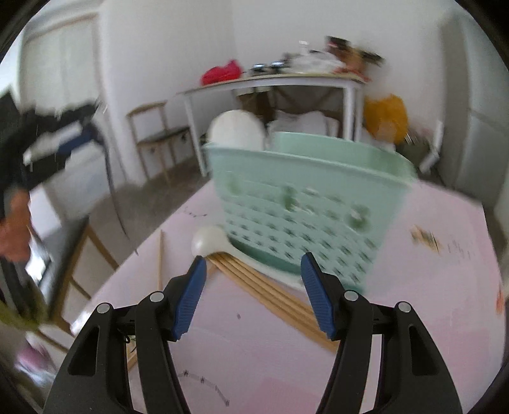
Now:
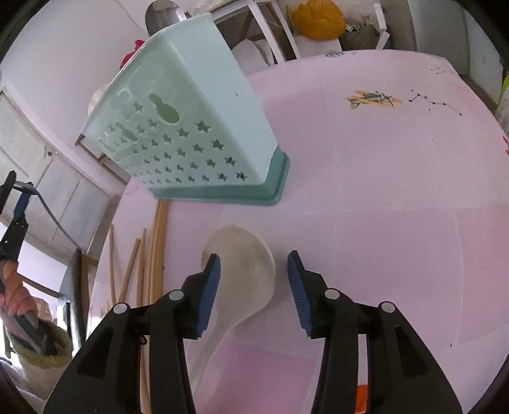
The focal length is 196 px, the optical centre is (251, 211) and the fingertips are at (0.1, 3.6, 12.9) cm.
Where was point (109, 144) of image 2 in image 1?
[241, 187]
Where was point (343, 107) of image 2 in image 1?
[407, 239]
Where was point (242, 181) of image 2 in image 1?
[352, 281]
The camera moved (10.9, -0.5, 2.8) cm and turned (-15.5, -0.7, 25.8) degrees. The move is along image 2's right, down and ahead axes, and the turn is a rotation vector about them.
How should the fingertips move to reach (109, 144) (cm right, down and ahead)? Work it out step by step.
Same point in image 1: (241, 187)
Lens distortion: too large to triangulate
Depth by eye ~ 13.5 cm
Right of the camera ~ -12.8 cm
Down from the camera ~ -6.1 cm
Offset = (right, down, depth) - fingertips = (-12.8, -6.1, 13.5) - (0.1, 3.6, 12.9) = (-12.9, -9.7, 0.6) cm
Would closing now pinch that exact spot? no
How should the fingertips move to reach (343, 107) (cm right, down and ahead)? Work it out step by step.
Same point in image 1: (407, 239)
Lens distortion: too large to triangulate
Depth by eye ~ 16.8 cm
Right of the camera ~ 9.6 cm
Down from the camera ~ -10.9 cm
Offset = (right, down, depth) - fingertips = (9.6, -10.9, 16.8) - (0.1, 3.6, 12.9) = (9.5, -14.5, 3.9) cm
Would closing now pinch that exact spot? no
